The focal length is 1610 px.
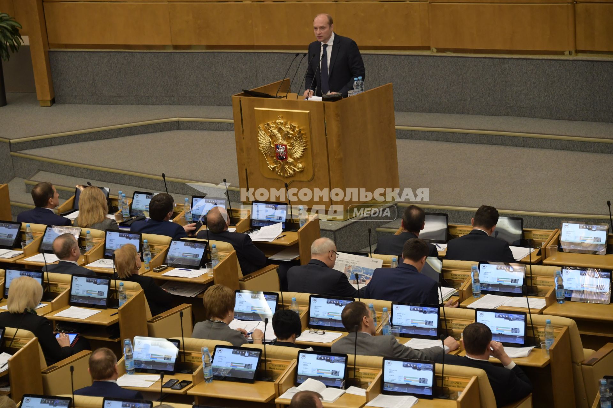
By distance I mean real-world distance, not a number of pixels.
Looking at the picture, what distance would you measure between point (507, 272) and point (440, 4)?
9573 mm

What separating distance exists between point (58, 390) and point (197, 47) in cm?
1329

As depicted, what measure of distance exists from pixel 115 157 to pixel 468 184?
5.05 meters

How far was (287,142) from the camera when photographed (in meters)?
13.5

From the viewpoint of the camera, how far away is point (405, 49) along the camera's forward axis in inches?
787

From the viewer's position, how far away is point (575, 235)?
36.9 ft

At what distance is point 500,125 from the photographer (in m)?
18.0

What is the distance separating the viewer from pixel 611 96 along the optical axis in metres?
17.2

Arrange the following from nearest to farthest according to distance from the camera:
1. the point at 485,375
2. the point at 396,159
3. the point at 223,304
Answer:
the point at 485,375 < the point at 223,304 < the point at 396,159

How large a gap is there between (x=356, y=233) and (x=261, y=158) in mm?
1097

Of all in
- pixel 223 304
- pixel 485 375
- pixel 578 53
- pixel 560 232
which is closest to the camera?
pixel 485 375

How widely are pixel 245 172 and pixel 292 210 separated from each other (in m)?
0.78

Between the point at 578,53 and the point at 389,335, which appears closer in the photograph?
the point at 389,335

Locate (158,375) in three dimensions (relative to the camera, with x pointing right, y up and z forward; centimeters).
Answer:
(-80, -93, 875)

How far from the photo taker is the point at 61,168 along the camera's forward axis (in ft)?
61.1

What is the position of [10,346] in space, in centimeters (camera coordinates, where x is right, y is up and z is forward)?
(-170, -82, 925)

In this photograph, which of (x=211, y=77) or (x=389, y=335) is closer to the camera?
(x=389, y=335)

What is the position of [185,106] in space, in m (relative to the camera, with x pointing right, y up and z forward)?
(-1.68, 1.35, 22.33)

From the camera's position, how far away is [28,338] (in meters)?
9.21

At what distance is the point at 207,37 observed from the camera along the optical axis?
71.8ft

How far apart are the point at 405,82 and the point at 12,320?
35.1 ft

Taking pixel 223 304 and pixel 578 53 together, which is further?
pixel 578 53

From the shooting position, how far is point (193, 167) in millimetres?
17516
